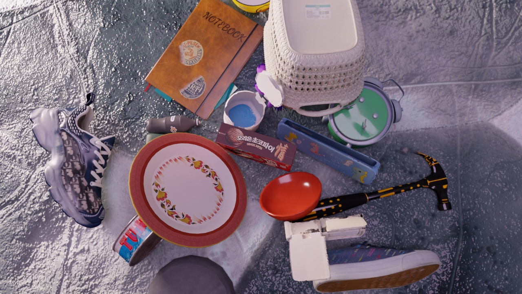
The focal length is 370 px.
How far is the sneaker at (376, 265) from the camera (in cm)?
70.4
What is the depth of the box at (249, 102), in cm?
70.6
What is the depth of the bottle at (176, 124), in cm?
77.4
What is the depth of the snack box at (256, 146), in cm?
69.6
